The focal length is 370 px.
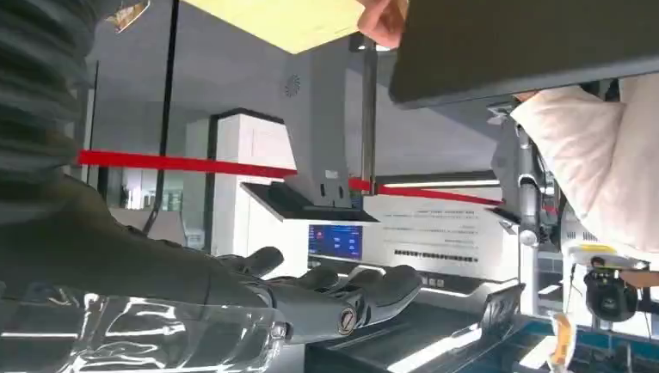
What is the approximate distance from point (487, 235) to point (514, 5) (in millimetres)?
5294

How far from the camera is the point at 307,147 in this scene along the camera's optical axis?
130.4 centimetres

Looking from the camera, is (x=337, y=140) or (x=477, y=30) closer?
(x=477, y=30)

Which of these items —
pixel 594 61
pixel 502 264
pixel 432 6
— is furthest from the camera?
pixel 502 264

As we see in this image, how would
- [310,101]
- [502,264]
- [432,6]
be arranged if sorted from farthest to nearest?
[502,264]
[310,101]
[432,6]

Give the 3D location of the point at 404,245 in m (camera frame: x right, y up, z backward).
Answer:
(1.079, -0.847, -5.354)

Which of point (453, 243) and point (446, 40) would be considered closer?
point (446, 40)

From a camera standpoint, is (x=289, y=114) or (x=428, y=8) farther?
(x=289, y=114)

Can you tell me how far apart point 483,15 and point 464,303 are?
5.382 meters

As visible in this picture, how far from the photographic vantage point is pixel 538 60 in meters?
0.081

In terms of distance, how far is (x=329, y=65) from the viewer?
140.9cm

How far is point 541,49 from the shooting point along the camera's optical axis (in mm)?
81

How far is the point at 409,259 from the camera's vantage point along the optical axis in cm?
531.2

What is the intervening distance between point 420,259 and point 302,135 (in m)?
4.339

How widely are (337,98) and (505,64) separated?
1.370 metres

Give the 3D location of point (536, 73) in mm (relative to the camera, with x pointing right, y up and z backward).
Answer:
(45, 25, -80)

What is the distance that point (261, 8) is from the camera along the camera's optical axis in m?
0.480

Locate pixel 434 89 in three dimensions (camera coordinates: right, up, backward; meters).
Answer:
(0.027, 0.025, -0.095)

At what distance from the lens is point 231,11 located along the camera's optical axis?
487mm

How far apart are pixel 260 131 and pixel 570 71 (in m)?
3.036

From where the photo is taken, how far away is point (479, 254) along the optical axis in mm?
4946

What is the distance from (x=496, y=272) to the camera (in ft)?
15.950

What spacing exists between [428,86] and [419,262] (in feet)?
17.793
